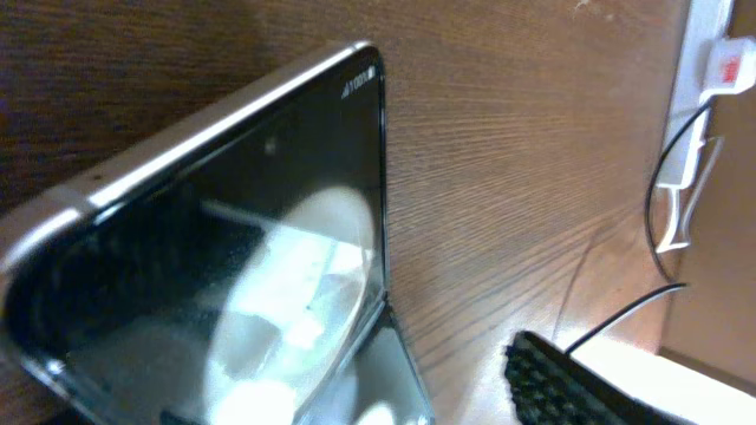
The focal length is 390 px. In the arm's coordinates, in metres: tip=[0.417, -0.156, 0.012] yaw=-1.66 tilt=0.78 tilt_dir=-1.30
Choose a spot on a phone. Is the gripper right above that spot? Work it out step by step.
Phone: pixel (195, 307)
Spot straight below the gripper: (309, 309)
Error right in the image ≈ -0.040 m
Error up in the image ≈ 0.022 m
Image right, in the arm's axes = (cos(yaw), sin(yaw)) = (cos(-1.66), sin(-1.66)) = (-0.089, -0.996)
Image up, in the arm's axes = (-sin(yaw), cos(yaw)) = (0.996, -0.089)
Move = error right × image right + error up × image up = -0.040 × (-0.089, -0.996) + 0.022 × (0.996, -0.089) = (0.025, 0.038) m
Target = tip + move = (0.417, -0.156) + (0.025, 0.038) = (0.442, -0.118) m
Length of the move = √(0.025² + 0.038²) = 0.045 m
Lined up (within 0.02 m)? 0.045 ≥ 0.02, so no
